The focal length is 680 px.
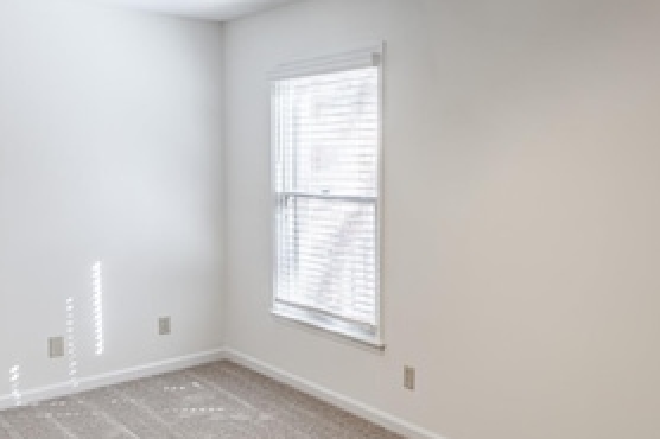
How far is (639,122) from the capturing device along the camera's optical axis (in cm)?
246

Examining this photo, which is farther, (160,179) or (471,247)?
(160,179)

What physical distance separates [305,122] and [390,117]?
0.84 m

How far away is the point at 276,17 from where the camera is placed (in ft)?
14.2

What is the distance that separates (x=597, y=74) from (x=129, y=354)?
352cm

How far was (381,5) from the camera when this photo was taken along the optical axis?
3.56m

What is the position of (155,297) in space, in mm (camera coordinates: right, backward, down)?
(-1139, -4855, 491)

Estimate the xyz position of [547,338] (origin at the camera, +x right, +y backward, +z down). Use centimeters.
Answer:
(95, -293, 50)

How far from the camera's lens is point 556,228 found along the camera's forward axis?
2.83 m

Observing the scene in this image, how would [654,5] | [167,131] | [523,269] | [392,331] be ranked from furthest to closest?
[167,131], [392,331], [523,269], [654,5]

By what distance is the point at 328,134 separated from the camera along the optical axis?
4089mm

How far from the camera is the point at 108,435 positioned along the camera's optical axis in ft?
12.8

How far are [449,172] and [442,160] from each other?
2.9 inches

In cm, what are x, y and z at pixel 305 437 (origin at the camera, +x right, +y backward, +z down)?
(-10, -375, 110)

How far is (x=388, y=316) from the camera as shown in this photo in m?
3.76

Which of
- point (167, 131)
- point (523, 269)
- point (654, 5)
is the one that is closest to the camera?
point (654, 5)

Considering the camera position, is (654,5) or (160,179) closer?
(654,5)

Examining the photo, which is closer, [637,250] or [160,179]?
[637,250]

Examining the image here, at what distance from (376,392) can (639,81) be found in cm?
225

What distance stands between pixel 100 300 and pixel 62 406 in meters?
0.64

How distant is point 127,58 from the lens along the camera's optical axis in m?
4.54

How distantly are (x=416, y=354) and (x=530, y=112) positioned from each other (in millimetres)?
1435

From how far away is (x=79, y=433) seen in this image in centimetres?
397
